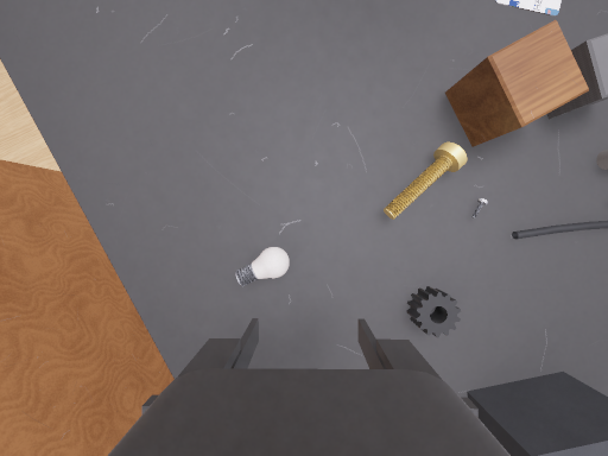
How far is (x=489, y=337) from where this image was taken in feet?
0.726

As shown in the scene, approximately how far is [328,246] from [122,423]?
1.465ft

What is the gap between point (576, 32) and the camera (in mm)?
214

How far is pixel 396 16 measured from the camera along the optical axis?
0.683ft

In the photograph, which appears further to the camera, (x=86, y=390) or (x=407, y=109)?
(x=86, y=390)

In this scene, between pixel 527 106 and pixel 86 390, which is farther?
pixel 86 390

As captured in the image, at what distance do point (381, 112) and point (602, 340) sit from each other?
273 millimetres

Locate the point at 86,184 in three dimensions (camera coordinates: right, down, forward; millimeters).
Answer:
(-171, -34, 205)

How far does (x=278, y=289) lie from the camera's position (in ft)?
0.700

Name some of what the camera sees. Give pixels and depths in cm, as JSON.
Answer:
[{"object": "block", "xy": [545, 416], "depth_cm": 18.6}, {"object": "gear", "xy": [439, 314], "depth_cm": 21.0}, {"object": "cube", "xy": [517, 86], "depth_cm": 16.4}, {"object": "bolt", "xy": [447, 160], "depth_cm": 19.8}, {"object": "bulb", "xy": [264, 266], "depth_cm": 19.0}]

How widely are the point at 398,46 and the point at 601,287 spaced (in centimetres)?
26.6

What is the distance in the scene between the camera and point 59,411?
32.7 cm

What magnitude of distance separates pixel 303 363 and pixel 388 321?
80mm

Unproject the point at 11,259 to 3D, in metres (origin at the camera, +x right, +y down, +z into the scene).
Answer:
(-0.401, 0.043, 0.357)

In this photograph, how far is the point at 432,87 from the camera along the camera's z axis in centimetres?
21.2

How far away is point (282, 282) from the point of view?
0.699ft

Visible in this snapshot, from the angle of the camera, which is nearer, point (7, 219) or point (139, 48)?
point (139, 48)

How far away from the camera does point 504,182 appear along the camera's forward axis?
8.53 inches
